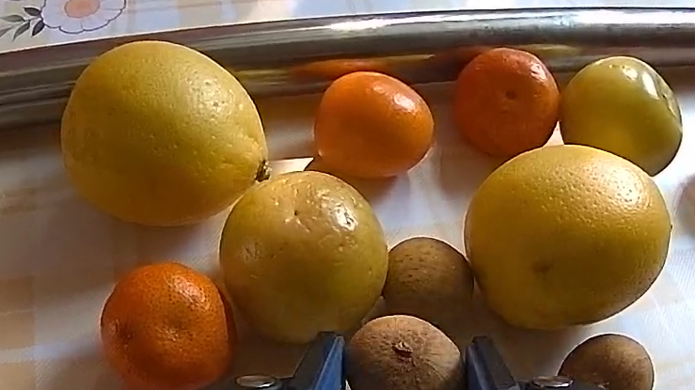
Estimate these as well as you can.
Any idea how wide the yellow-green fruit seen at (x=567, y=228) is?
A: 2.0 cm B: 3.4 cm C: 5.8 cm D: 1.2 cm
C: 5.8 cm

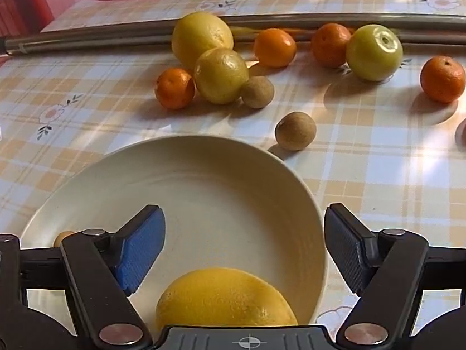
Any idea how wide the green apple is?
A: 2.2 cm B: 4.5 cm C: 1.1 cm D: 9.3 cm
B: 4.5 cm

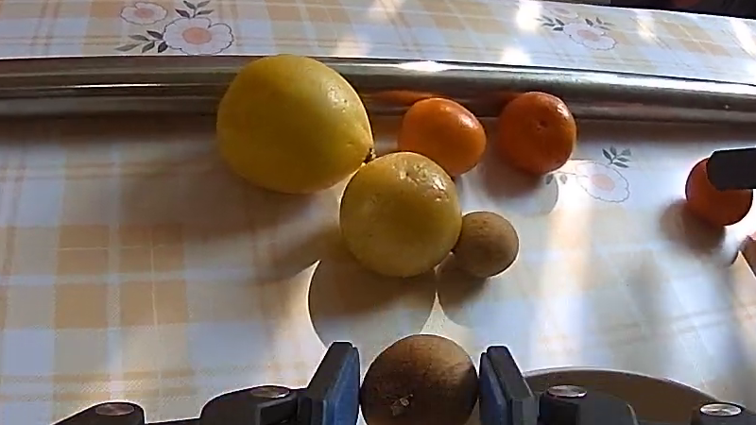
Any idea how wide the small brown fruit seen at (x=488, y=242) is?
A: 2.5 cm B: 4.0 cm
A: 2.5 cm

